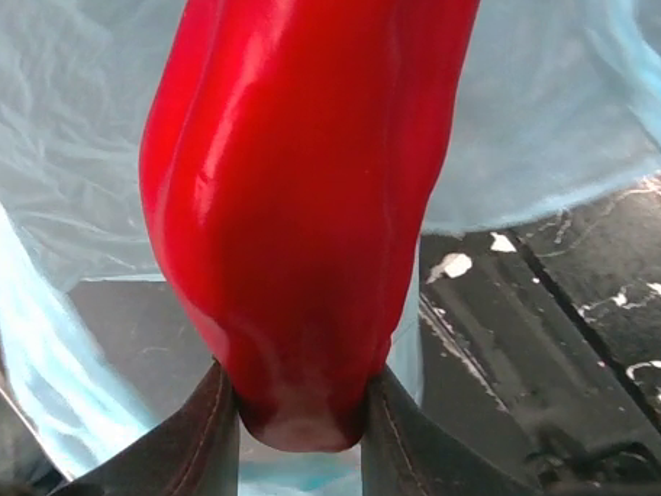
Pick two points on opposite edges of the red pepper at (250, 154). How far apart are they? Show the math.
Actual span: about 4.5 cm
Edges: (146, 125), (426, 203)
Span in the image = sqrt((426 - 146)^2 + (203 - 125)^2) = 291 px
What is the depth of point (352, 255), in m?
0.096
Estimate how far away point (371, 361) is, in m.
0.121
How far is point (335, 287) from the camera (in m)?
0.099
